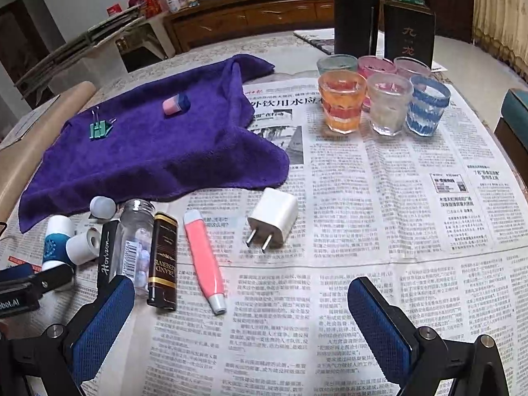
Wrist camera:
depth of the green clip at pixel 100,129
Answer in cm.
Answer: The green clip at pixel 100,129 sits about 33.9cm away.
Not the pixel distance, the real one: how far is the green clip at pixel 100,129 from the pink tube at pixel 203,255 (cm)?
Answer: Roughly 30.0cm.
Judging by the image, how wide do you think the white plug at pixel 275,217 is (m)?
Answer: 0.030m wide.
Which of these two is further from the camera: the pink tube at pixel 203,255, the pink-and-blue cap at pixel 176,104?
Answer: Farther: the pink-and-blue cap
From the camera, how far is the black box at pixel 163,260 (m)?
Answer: Depth: 0.174m.
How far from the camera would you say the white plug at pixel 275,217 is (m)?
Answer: 0.163m from the camera.
